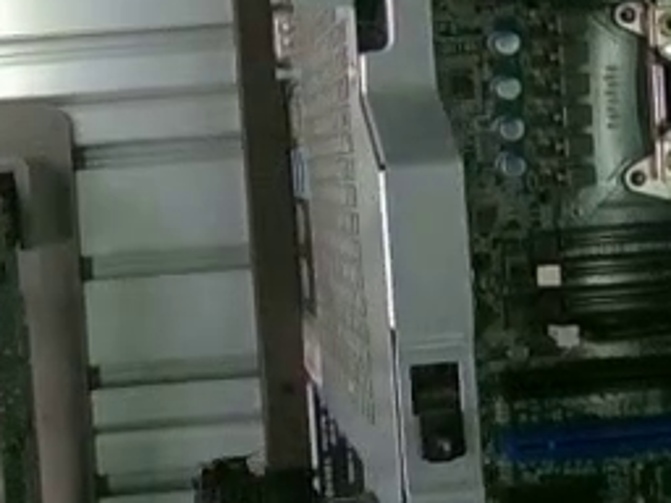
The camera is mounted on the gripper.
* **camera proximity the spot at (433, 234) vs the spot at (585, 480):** The spot at (433, 234).
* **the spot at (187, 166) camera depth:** 366 mm.
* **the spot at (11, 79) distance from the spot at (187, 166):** 70 mm.
